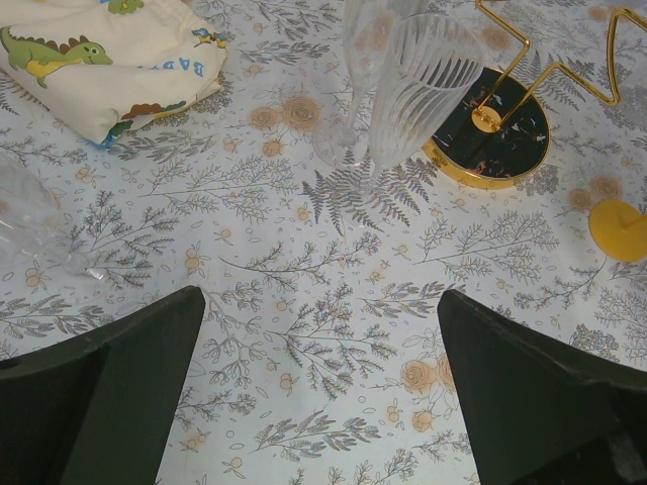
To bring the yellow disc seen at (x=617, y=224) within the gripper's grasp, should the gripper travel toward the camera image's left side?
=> no
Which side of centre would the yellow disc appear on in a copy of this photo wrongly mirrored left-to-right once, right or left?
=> left
